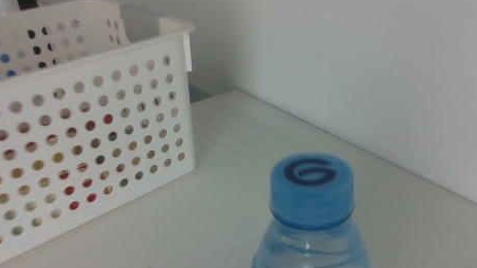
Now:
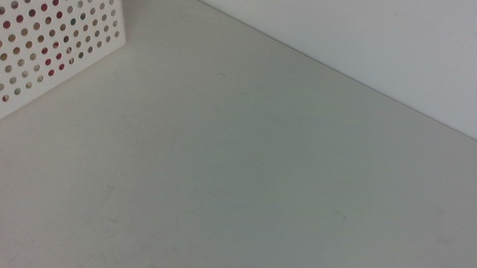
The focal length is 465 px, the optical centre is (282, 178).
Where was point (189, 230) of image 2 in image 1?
out of view
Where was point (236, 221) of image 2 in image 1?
out of view
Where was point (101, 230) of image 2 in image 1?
out of view
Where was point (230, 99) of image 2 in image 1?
[326, 257]
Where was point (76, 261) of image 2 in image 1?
out of view
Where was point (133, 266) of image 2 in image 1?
out of view
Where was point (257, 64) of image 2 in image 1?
[370, 205]
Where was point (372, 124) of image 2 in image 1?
out of view
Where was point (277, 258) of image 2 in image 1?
out of view
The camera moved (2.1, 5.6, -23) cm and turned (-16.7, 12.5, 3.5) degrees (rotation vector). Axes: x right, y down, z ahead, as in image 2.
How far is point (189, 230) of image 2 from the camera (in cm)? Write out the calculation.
In image 1: out of view, so can't triangulate
Depth by eye ≈ 47.7 cm
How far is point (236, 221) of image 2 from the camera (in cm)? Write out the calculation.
In image 1: out of view, so can't triangulate
Depth by eye ≈ 48.9 cm
